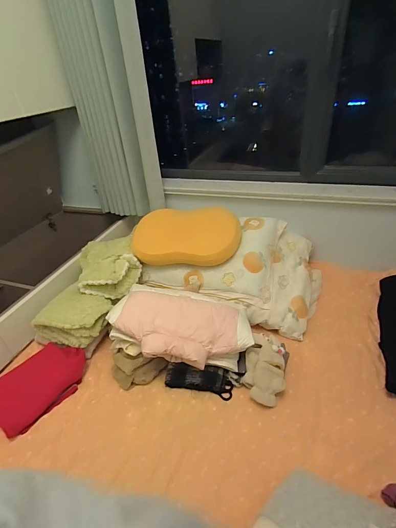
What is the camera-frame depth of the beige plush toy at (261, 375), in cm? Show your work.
Edges: (269, 336), (260, 405)
Real size parallel to the image plane ≈ 25.1 cm
Apparent size = √((269 − 260)² + (405 − 336)²) = 70 px
Focal length ≈ 290 px
Distance from the camera = focal length × real size / apparent size = 290 × 25.1 / 70 = 104.0 cm
